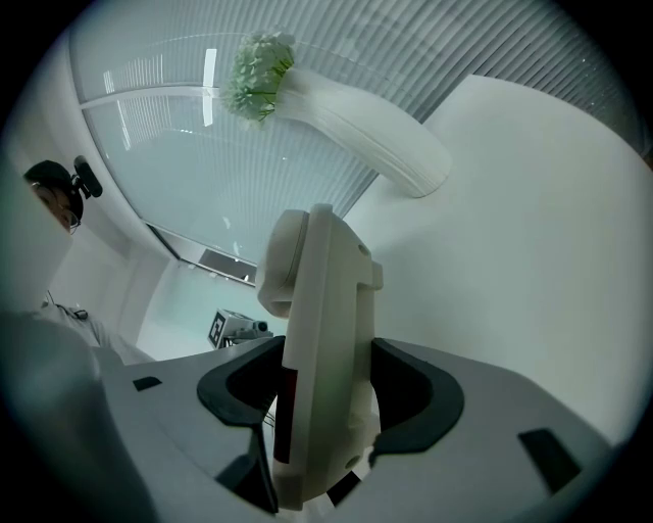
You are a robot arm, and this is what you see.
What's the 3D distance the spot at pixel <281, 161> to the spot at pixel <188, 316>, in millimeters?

1869

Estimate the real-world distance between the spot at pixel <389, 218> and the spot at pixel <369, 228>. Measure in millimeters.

66

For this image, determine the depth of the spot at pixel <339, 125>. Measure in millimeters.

133

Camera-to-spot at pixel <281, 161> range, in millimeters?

415

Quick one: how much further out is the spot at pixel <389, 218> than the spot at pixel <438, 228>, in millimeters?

112

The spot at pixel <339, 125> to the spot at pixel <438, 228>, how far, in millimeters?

156

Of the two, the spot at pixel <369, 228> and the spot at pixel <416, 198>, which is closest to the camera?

spot at pixel <416, 198>

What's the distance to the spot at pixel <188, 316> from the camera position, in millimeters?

1289

